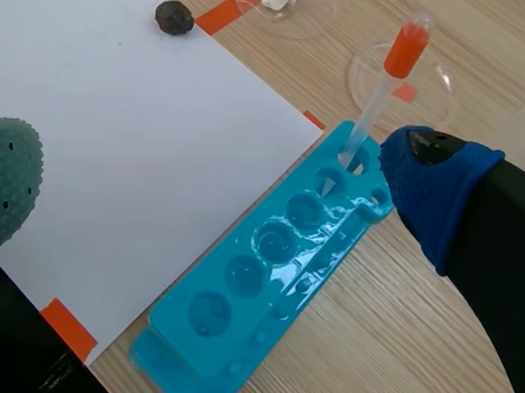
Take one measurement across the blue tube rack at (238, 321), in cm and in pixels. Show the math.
Physical size ≈ 16.5 cm
Edges: (161, 389), (372, 140)
Size in pixels = √((372 - 161)² + (389 - 140)²) = 326 px
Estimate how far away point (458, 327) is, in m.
0.286
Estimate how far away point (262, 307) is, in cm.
20.2
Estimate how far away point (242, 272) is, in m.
0.209
